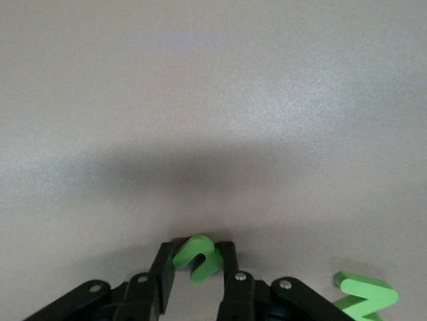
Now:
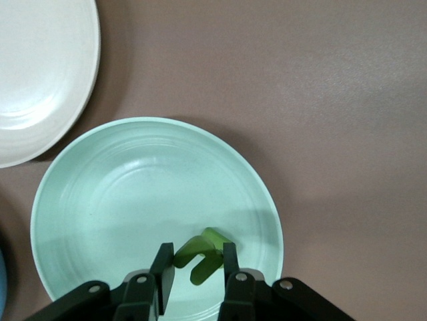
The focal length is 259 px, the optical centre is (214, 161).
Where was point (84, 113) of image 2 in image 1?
out of view
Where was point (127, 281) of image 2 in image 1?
on the gripper
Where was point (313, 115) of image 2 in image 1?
out of view
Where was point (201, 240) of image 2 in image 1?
moved
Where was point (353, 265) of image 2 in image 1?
out of view
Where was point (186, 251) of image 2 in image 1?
moved
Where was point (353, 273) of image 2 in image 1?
out of view
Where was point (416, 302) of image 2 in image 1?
out of view
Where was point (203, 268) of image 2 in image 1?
moved
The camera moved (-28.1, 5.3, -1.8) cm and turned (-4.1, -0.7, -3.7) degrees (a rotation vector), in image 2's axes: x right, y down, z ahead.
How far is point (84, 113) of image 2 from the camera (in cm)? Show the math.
Same point in image 1: out of view, so can't triangulate
Depth ≈ 21.6 cm
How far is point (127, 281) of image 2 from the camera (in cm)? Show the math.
Same point in image 1: it moves with the camera, so can't triangulate
Depth ≈ 12.0 cm
